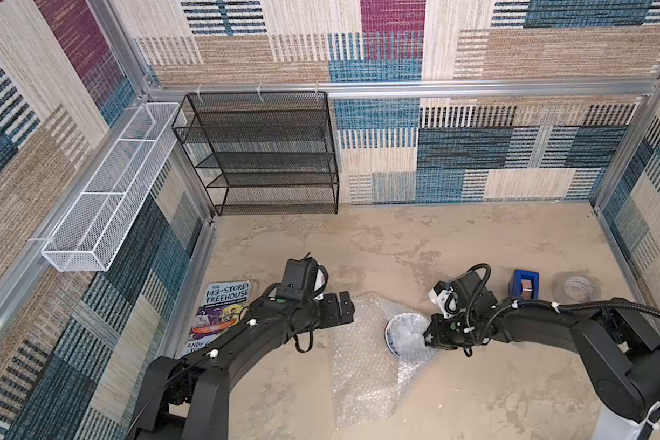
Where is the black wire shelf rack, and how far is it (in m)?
(253, 152), 1.121 m
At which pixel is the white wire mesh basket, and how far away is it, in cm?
(91, 233), 71.9 cm
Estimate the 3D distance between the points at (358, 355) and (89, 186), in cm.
61.8
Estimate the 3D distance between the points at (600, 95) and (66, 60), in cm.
113.0
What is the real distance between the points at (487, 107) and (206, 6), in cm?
66.3
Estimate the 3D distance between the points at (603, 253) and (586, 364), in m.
0.702
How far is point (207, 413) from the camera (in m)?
0.444
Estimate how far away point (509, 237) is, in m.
1.162
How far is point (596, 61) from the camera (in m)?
0.937
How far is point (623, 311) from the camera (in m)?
0.533
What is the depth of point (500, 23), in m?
0.864
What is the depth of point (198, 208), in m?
1.218
